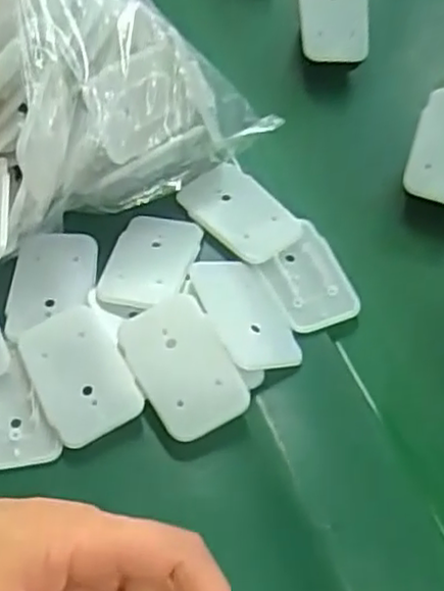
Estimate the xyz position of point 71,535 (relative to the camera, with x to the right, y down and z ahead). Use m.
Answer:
(-0.049, 0.079, 0.230)

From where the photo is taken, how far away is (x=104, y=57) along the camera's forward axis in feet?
1.205

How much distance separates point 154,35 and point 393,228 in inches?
6.77

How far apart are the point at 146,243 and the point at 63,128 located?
7.5 cm

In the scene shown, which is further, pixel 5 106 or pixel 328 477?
pixel 5 106

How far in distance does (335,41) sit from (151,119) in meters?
0.143

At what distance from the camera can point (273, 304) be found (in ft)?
1.211

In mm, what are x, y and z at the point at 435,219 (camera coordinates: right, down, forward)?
(120, -42, 415)

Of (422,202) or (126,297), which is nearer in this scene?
(126,297)

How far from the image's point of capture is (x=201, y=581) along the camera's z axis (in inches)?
9.03

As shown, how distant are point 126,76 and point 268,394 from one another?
0.171 m

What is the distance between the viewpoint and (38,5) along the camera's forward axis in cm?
36.3

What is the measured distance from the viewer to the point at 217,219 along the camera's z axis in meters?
0.395

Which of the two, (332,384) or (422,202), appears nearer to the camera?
(332,384)

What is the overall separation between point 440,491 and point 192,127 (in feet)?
0.731

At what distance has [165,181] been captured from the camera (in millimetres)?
394

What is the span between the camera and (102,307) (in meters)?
0.365

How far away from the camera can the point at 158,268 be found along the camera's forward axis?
38.1cm

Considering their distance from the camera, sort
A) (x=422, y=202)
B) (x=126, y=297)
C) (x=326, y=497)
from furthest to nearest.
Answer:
(x=422, y=202) > (x=126, y=297) > (x=326, y=497)

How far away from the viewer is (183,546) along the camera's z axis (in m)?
0.233

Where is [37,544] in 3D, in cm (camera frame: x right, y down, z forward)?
(-6.0, 8.1, 22.6)

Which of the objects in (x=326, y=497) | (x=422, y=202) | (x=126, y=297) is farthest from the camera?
(x=422, y=202)

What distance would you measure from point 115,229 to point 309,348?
0.124 metres
